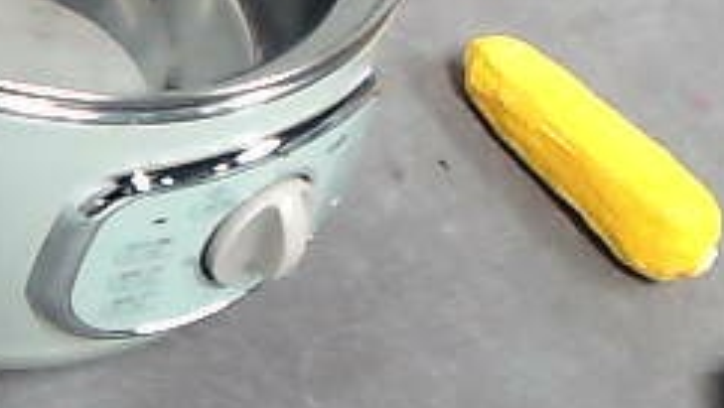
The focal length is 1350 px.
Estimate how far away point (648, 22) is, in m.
0.67
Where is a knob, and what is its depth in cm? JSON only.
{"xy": [260, 239], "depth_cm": 38.3}
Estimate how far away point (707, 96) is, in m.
0.65
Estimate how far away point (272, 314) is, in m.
0.48
